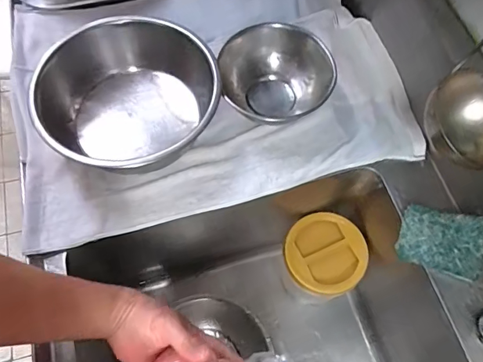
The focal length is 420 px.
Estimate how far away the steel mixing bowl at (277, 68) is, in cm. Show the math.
Edge pixels: (219, 73), (337, 73)
Actual span ~ 17.6 cm
Apparent span = 337 - 219 = 118 px
Depth = focal length * actual span / apparent span = 420 * 17.6 / 118 = 62.6 cm
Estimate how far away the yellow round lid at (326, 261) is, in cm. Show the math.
Edge pixels: (326, 212), (326, 299)
Actual span ~ 15.1 cm
Apparent span = 299 - 212 = 87 px
Depth = focal length * actual span / apparent span = 420 * 15.1 / 87 = 72.9 cm
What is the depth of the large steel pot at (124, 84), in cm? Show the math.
Edge pixels: (28, 94), (220, 94)
Actual span ~ 28.1 cm
Apparent span = 220 - 28 = 192 px
Depth = focal length * actual span / apparent span = 420 * 28.1 / 192 = 61.5 cm
